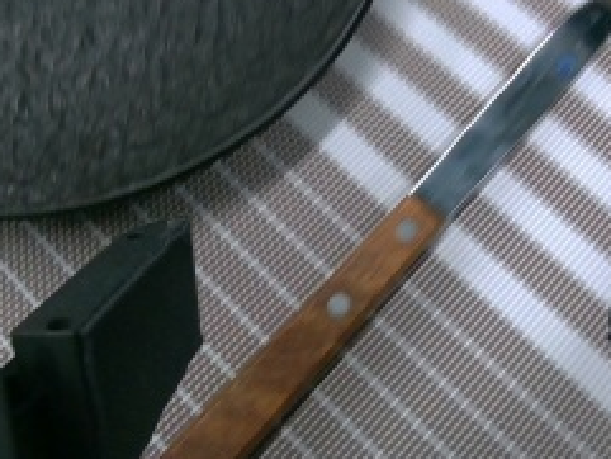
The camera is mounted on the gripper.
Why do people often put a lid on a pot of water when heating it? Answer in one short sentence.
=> A lid traps heat so the water boils faster.
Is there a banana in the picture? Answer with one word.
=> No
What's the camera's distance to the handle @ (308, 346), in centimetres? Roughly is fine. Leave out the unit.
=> 15
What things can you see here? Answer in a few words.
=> Wooden-handled metal utensil, dark round object, striped cloth, black gripper part
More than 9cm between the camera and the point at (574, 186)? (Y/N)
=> Y
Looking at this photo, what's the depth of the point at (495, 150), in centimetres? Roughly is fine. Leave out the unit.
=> 16
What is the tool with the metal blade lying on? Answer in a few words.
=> On a striped cloth
